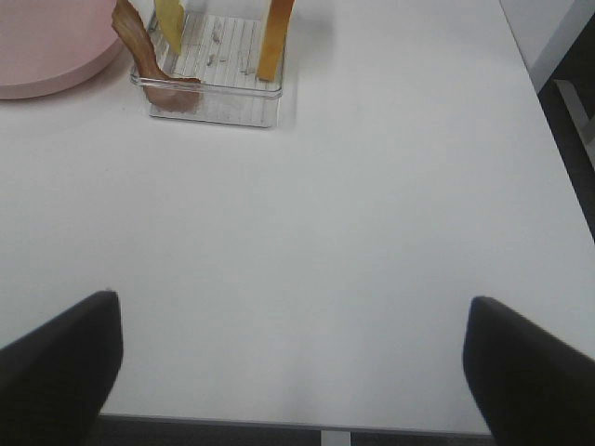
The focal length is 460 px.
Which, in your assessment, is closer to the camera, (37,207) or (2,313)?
(2,313)

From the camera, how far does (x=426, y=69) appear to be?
0.52 meters

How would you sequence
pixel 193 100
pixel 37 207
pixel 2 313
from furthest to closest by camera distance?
pixel 193 100
pixel 37 207
pixel 2 313

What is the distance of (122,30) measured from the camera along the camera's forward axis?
386 millimetres

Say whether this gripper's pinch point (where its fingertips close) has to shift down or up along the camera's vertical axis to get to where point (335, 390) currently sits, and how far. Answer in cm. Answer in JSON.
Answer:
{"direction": "down", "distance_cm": 9.5}

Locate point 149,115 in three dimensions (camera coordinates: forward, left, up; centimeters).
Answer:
(44.2, 14.1, 8.5)

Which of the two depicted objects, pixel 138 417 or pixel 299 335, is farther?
pixel 299 335

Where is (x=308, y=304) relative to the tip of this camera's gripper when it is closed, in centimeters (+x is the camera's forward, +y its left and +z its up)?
(23.1, -0.8, -4.3)

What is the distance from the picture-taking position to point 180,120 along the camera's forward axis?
1.448ft

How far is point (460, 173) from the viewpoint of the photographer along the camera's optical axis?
1.443 ft

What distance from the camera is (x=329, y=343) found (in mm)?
336

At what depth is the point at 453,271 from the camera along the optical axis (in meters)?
0.38

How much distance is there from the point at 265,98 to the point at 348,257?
6.29 inches

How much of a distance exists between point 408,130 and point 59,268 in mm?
333

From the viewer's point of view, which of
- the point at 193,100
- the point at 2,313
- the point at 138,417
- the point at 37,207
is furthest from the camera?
the point at 193,100

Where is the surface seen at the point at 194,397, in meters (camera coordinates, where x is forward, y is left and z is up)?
(0.307, 0.068, -0.126)

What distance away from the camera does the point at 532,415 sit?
93 millimetres

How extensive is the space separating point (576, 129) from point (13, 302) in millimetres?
1567

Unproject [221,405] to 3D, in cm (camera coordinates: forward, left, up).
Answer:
(30.7, 5.0, -13.1)

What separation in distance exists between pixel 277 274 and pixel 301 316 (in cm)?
3.8

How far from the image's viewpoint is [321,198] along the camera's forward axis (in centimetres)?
40.8

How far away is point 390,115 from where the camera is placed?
1.553 ft

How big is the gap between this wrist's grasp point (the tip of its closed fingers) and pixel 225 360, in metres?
0.22

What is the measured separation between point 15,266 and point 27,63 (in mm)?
210

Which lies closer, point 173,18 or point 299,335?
point 299,335

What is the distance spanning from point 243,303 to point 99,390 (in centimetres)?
24.2

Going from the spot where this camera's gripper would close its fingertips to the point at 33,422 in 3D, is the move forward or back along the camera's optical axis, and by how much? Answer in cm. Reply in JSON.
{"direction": "back", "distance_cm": 4.0}
